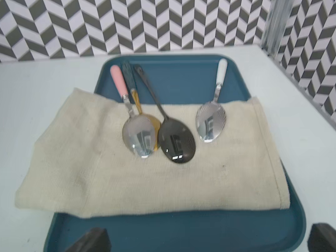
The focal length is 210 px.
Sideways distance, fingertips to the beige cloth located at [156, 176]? 4.0 cm left, roughly.
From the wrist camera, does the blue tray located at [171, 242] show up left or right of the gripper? Left, judging by the image.
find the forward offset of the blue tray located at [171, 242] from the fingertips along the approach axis Around 5.0 cm to go.
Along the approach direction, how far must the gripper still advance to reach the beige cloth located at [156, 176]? Close to 9.9 cm.
